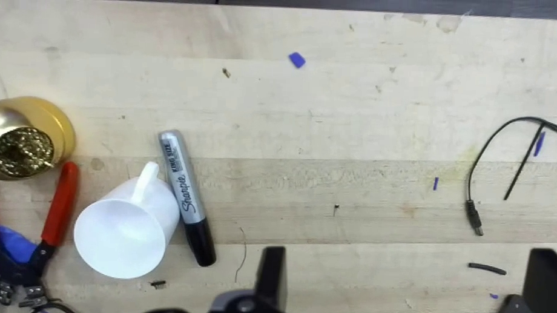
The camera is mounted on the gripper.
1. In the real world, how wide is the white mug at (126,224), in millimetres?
93 mm
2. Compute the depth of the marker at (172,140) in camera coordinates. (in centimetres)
41 cm
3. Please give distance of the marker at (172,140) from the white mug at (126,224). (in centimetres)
9 cm
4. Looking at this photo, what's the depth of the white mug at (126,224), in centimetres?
37 cm
